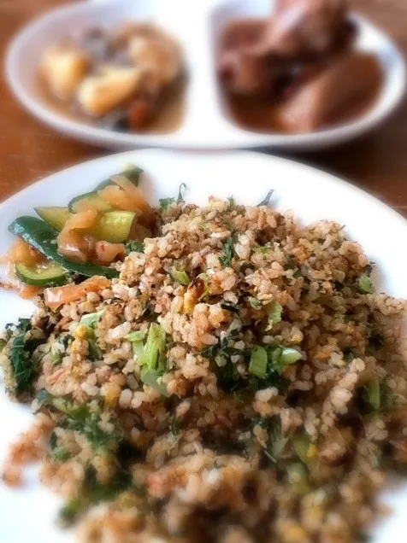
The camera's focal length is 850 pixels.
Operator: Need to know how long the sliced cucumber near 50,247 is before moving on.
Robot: roughly 4.9 centimetres
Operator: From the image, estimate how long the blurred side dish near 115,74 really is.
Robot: roughly 8.2 centimetres
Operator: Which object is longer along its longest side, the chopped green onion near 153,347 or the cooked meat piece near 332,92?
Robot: the cooked meat piece
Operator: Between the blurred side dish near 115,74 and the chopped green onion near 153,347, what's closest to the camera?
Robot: the chopped green onion
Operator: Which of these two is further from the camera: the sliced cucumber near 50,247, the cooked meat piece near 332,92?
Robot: the cooked meat piece
